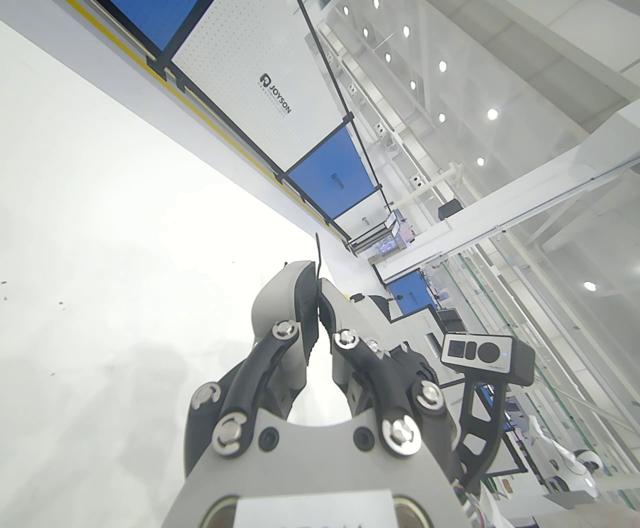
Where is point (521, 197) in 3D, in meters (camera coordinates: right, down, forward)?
(2.606, -1.049, 2.848)

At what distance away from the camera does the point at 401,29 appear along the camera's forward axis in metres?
4.242

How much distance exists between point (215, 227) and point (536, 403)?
6113 millimetres

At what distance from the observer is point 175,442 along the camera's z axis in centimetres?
17.7

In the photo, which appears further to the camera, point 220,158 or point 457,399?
point 220,158

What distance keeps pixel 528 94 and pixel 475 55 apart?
1.093m

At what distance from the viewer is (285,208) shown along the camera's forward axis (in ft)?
7.393

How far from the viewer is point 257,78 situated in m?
1.700

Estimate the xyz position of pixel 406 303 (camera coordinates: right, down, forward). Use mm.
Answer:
(1489, 409, 3743)

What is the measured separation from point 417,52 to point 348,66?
1.666 meters

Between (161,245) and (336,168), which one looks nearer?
(161,245)

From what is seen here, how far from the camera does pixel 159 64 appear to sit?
1538 millimetres

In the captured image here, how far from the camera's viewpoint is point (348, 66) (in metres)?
5.272

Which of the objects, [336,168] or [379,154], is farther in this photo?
[379,154]

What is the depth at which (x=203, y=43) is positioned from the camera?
4.869 ft

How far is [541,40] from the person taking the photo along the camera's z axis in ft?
8.273

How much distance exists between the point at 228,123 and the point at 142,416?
235.5 cm
